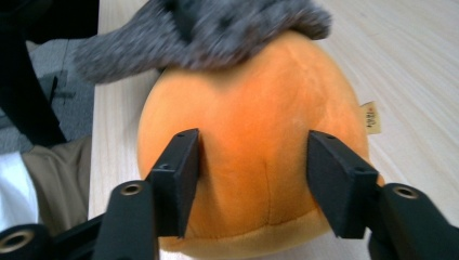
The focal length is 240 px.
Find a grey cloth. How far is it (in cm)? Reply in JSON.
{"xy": [236, 25], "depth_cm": 10.1}
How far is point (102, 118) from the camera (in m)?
0.22
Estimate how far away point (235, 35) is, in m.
0.10
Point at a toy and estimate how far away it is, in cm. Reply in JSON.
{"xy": [252, 86], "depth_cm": 9.2}
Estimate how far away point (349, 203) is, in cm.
6.8
